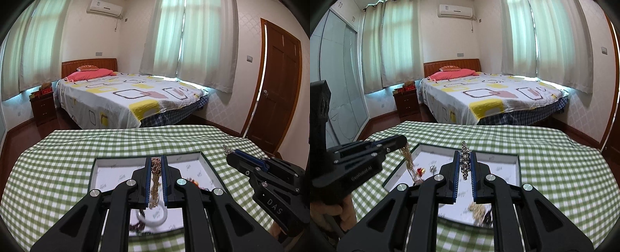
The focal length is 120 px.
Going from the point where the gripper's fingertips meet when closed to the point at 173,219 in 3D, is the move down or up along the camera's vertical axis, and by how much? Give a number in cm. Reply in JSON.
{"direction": "down", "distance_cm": 16.0}

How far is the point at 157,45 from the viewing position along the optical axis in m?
1.633

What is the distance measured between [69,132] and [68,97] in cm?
93.9

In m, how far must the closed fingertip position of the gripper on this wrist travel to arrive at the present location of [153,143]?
0.297

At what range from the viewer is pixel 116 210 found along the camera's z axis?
53mm

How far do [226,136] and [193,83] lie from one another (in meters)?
1.312

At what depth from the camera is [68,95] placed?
1.062 m

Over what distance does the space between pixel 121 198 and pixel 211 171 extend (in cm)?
31.8

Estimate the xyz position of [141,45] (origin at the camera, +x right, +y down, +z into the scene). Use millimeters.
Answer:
(-289, -1644, 1908)

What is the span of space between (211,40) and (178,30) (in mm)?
560

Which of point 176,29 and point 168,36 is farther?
point 168,36

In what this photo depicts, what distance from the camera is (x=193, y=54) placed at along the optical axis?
143.0 cm

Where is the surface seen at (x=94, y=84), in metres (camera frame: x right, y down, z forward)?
(-0.655, -0.476, 1.077)

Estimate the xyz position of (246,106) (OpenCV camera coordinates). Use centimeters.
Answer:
(129.1, -32.6, 134.0)

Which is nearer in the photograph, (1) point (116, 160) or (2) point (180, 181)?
(2) point (180, 181)

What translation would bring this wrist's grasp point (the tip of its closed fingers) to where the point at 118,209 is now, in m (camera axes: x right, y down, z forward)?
(-0.022, 0.010, -0.077)

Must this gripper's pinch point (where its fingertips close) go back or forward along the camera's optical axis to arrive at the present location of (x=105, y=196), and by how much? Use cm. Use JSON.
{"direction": "back", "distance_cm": 6.2}

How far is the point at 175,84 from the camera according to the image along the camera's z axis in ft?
4.653

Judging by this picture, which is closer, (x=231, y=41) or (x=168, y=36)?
(x=231, y=41)

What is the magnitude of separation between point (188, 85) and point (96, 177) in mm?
1637

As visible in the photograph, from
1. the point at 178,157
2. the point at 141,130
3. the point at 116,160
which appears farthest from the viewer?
the point at 141,130

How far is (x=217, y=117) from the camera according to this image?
5.464 feet

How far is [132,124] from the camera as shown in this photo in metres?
0.569

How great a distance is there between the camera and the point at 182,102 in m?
0.998

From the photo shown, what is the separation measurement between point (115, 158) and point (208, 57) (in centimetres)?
168.8

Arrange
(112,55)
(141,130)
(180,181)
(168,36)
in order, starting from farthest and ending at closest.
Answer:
(112,55)
(168,36)
(141,130)
(180,181)

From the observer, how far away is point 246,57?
1.056 metres
